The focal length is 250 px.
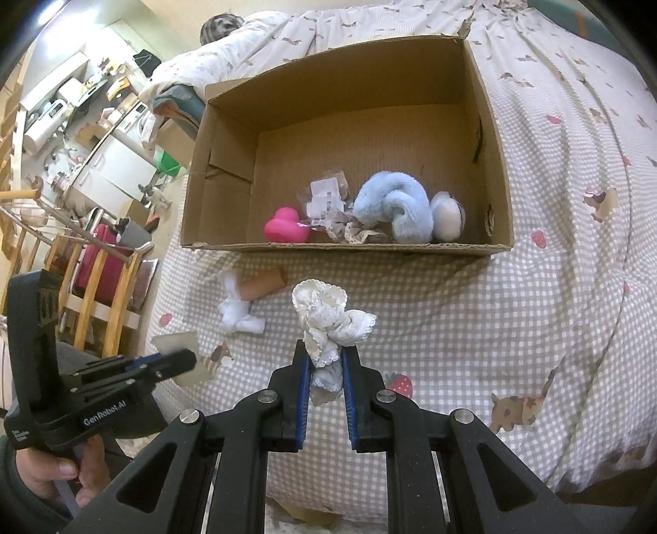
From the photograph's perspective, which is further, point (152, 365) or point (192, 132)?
point (192, 132)

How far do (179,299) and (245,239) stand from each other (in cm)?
13.9

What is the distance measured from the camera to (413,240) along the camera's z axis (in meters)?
0.168

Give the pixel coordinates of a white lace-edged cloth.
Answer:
(329, 318)

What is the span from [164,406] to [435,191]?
0.416 meters

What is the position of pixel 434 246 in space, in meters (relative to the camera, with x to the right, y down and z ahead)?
(0.061, -0.022, 0.134)

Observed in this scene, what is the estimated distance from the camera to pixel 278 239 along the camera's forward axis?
0.256 metres

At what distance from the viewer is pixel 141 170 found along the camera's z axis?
1957mm

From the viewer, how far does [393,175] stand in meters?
0.165

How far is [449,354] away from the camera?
16.9cm

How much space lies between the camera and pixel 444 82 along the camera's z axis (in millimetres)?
169

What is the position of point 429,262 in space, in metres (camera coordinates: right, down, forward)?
(0.084, -0.018, 0.195)

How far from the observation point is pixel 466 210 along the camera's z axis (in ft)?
0.659

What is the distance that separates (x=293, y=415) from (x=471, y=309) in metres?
0.152

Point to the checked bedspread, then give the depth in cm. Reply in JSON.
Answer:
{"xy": [472, 329], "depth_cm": 16.2}

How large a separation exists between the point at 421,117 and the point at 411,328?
0.730 ft

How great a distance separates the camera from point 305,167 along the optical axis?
0.277 meters

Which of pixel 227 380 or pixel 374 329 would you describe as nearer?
pixel 374 329

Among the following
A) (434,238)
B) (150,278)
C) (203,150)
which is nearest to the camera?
(434,238)
